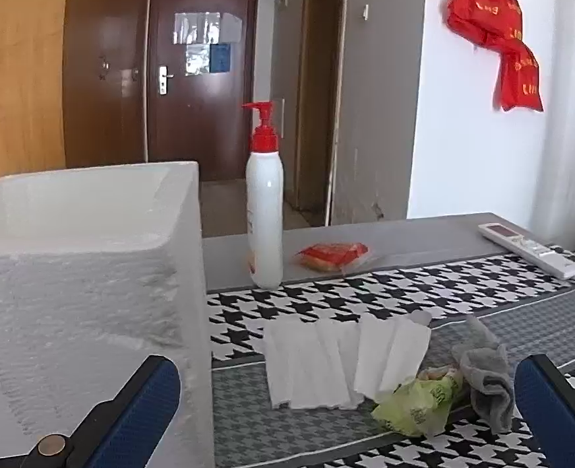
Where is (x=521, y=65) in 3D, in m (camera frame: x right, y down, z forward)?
(0.900, -0.682, 1.310)

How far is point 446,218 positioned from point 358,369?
0.47 m

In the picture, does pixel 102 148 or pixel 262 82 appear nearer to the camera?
pixel 102 148

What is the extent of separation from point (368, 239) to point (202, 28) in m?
3.54

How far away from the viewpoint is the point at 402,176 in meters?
1.54

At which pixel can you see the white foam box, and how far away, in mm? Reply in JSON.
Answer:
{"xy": [45, 308], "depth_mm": 149}

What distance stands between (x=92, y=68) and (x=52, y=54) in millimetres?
480

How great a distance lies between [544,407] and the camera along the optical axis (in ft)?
0.26

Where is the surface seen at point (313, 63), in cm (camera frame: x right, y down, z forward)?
(15.6, -119.8, 267.3)

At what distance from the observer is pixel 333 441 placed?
0.25 metres

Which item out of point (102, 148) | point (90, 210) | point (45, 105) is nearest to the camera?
point (90, 210)

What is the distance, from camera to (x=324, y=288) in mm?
452

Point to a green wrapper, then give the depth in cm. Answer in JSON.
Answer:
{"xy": [419, 403], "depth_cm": 23.3}

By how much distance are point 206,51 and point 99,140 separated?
2.12 metres

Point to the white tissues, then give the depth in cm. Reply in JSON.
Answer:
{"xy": [343, 362], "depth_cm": 32.6}

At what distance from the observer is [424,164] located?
4.835 ft

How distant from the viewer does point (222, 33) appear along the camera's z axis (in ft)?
11.38

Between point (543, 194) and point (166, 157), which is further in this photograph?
point (166, 157)

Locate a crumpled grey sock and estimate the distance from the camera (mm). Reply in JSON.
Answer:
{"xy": [488, 377], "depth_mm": 228}

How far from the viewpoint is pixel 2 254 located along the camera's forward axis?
13.9cm

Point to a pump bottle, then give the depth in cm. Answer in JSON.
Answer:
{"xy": [266, 215], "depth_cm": 41.7}

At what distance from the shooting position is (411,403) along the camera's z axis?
0.772 feet
